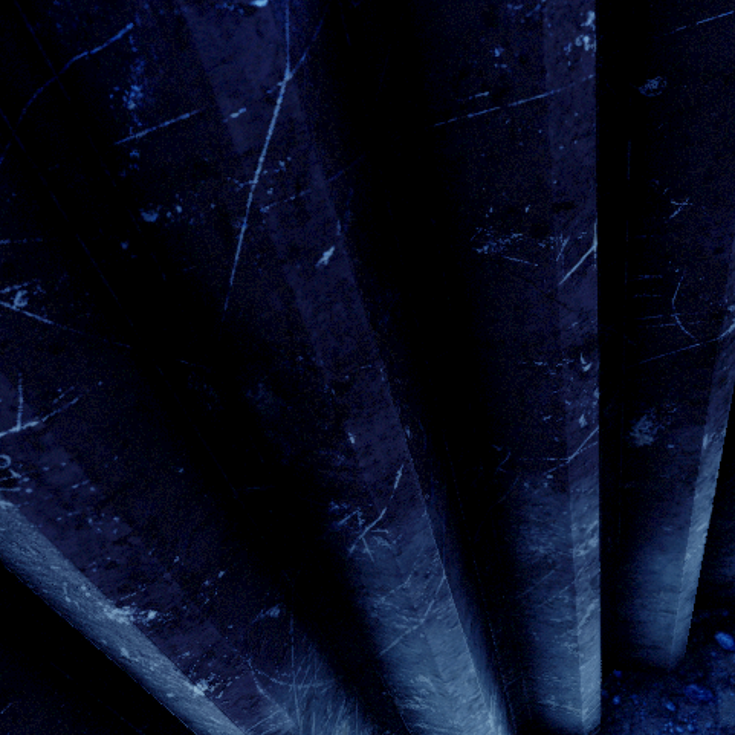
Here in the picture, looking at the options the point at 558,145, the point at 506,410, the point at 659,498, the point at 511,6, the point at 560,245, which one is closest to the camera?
the point at 511,6

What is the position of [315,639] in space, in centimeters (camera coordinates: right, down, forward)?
(-14, 74, 125)

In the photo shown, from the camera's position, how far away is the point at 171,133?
2.18ft

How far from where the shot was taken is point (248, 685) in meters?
1.02

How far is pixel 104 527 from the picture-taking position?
0.74 m

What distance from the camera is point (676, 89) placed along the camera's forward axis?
107 cm

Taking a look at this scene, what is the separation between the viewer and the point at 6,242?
2.08ft

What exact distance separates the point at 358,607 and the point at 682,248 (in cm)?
119

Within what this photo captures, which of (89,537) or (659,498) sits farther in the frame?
(659,498)

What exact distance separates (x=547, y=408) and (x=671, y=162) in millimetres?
584

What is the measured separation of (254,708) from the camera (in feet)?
3.46

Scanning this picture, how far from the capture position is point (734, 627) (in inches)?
89.4

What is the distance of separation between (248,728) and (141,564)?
595mm

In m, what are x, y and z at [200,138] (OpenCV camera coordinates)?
(-0.22, -0.29, 0.66)

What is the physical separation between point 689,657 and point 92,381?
2.79m

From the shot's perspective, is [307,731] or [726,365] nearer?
[307,731]

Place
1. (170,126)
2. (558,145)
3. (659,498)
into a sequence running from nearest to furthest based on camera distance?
(170,126) → (558,145) → (659,498)

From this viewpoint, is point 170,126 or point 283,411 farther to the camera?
point 283,411

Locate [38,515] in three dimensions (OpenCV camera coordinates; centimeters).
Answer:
(-49, 22, 69)

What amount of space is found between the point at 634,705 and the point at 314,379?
2.41m

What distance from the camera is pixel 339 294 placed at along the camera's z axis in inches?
31.2

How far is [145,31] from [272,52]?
148 millimetres

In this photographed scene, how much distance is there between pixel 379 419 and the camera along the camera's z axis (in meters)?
0.92
